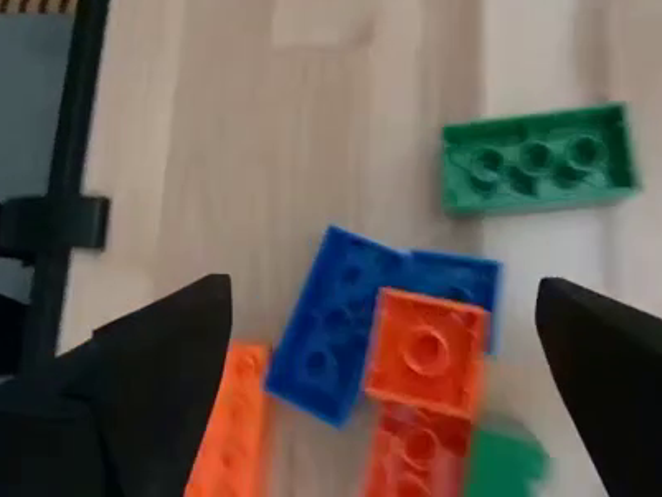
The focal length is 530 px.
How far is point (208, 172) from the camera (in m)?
0.24
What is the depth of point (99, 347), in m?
0.07
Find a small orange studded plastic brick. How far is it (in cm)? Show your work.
Position in the image: (428, 345)
Opposite edges: (373, 342), (482, 364)
Size in the image = √((482 − 373)² + (364 − 342)²) = 111 px
Real size ≈ 3.3 cm
Depth = focal length × real size ÷ size in the image = 530 × 3.3 ÷ 111 = 15.8 cm
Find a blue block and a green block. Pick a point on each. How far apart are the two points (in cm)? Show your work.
Blue block: pixel (314, 375), depth ≈ 19.3 cm
Green block: pixel (545, 160), depth ≈ 19.1 cm
Offset across the image ≈ 11.4 cm
Depth offset = 19.3 − 19.1 = 0.2 cm
Distance = √(offset across the image² + depth offset²) = √(11.4² + 0.2²) = 11.4 cm
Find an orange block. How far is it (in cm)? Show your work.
Position in the image: (421, 441)
Opposite edges: (372, 448), (463, 463)
Size in the image = √((463 − 372)² + (463 − 448)²) = 92 px
Real size ≈ 3.1 cm
Depth = focal length × real size ÷ size in the image = 530 × 3.1 ÷ 92 = 17.9 cm
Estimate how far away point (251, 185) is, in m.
0.23
